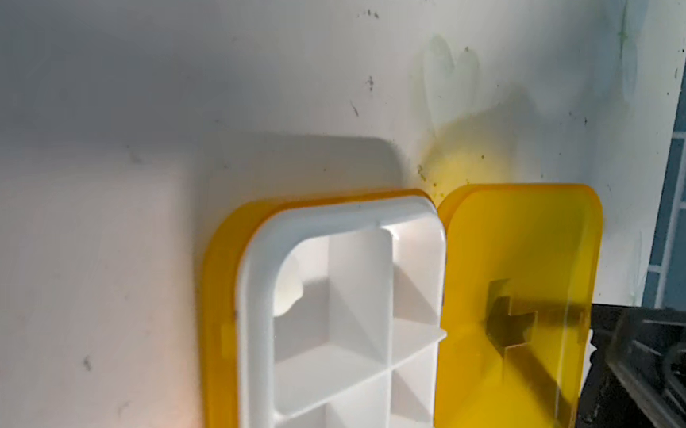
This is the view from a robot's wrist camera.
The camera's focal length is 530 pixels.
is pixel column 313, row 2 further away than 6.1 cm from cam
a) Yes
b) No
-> a)
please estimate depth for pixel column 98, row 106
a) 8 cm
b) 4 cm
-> a)
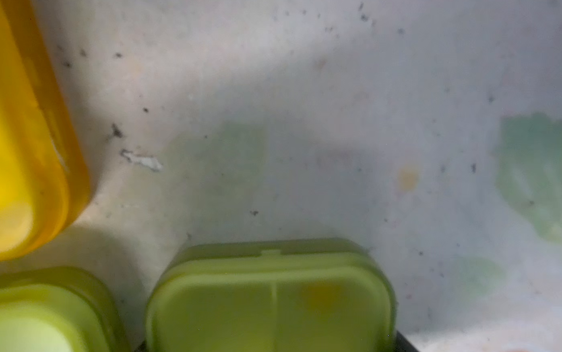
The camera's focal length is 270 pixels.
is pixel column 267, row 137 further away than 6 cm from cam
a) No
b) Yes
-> b)
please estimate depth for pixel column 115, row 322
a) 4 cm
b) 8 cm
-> b)
